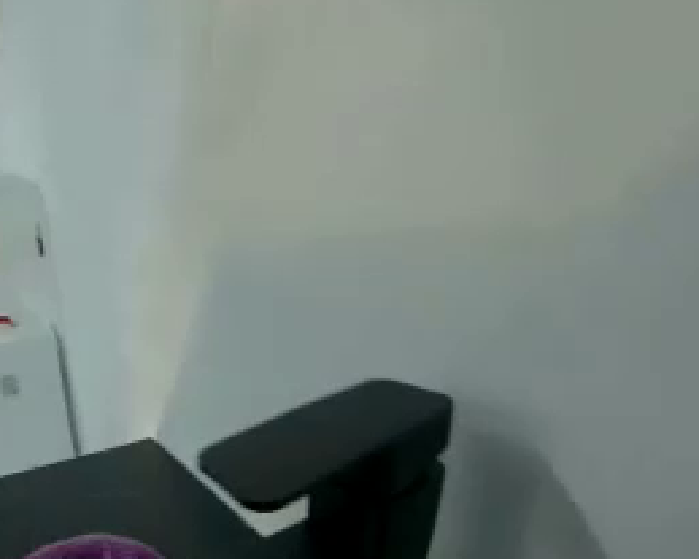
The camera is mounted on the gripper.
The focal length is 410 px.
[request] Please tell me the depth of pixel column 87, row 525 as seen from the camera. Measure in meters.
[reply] 0.292 meters
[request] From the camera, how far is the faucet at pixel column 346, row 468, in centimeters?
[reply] 13.3 centimeters
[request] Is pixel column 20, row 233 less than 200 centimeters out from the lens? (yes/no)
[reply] Yes
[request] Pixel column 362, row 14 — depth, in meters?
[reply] 0.217 meters
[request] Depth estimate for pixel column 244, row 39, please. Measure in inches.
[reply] 11.0 inches
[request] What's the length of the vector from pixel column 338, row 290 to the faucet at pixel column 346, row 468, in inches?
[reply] 5.2 inches
